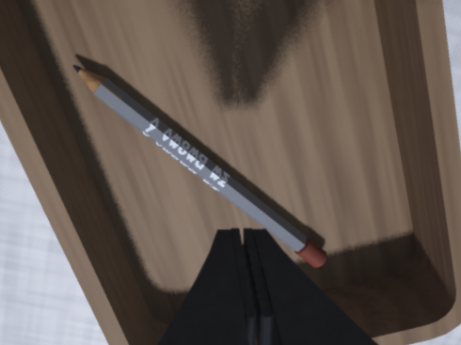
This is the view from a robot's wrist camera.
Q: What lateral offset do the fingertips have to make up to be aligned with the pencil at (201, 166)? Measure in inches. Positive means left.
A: 0.4
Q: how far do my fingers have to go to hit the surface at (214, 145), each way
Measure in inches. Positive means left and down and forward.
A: (0.2, -0.5, 1.6)
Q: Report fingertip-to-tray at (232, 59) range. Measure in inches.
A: 2.2
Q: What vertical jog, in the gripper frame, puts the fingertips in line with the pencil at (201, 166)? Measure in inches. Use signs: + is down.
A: -0.3
